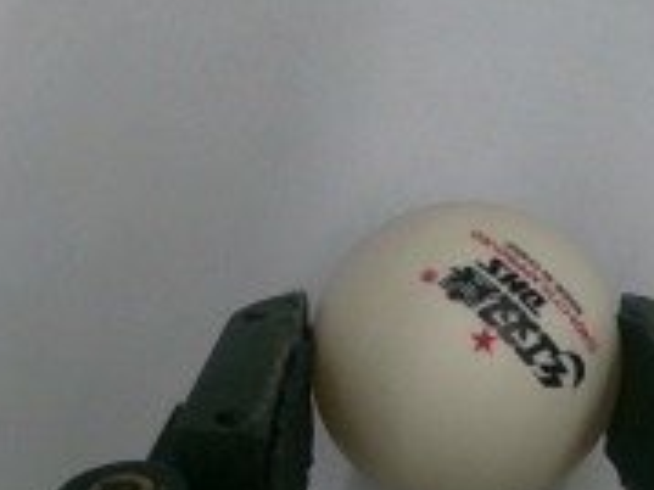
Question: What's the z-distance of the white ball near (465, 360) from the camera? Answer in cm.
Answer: approximately 7.7 centimetres

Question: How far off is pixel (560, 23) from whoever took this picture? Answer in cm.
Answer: approximately 14.7 centimetres

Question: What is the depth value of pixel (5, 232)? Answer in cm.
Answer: approximately 15.9 centimetres

